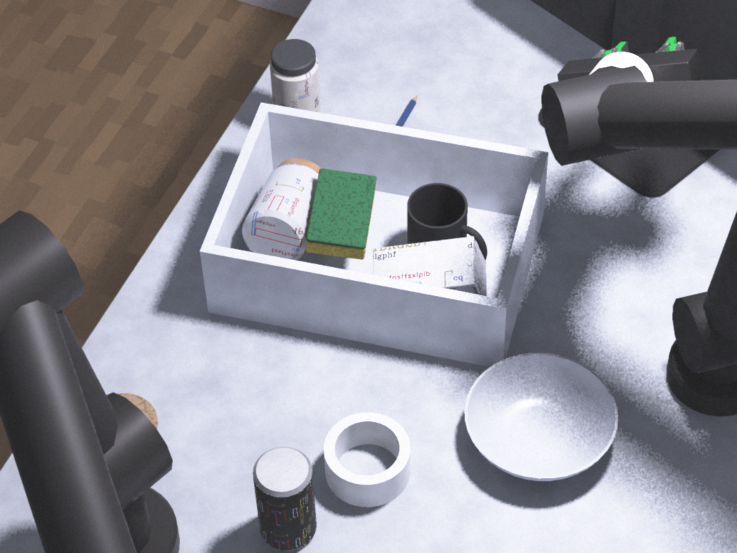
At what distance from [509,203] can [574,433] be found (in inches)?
13.96

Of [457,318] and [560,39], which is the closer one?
[457,318]

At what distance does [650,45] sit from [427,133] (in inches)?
12.03

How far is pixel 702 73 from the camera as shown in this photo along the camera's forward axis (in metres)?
2.356

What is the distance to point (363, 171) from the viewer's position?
2.453m

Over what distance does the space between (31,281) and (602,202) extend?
0.896 meters

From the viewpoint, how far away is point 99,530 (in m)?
1.784

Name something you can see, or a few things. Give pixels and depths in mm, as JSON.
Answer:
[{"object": "jar", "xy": [283, 211], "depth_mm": 2295}]

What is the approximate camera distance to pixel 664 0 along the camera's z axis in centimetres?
233.1

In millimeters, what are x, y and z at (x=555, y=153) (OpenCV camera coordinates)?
(205, -135, 2044)

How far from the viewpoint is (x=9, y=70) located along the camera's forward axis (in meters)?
3.810

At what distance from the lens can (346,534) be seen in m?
2.144

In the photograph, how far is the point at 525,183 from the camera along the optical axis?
2.390m

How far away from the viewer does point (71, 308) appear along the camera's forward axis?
11.194ft

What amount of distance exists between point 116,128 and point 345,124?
1.394 m

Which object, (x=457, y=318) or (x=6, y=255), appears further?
(x=457, y=318)

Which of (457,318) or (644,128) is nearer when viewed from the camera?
(644,128)

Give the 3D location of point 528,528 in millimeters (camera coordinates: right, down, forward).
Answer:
(184, 291, 2143)
